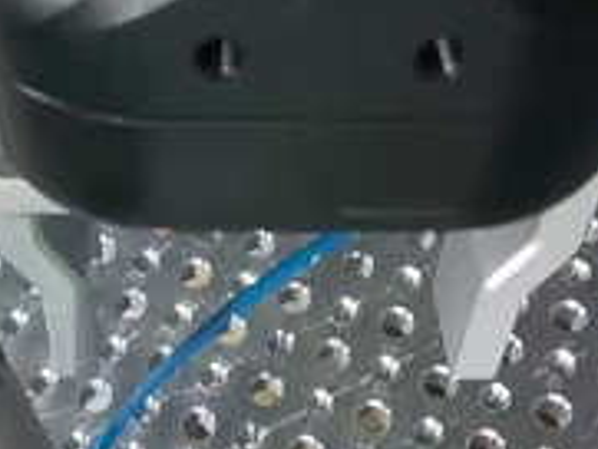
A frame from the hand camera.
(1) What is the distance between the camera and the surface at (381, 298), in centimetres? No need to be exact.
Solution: roughly 27 cm
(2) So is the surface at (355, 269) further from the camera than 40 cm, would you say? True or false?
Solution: false
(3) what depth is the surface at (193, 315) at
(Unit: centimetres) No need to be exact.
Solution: roughly 27 cm
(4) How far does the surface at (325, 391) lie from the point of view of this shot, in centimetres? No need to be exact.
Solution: roughly 26 cm
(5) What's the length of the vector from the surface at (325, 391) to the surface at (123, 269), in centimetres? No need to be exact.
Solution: roughly 7 cm
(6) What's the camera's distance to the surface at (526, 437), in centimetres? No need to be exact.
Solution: roughly 26 cm
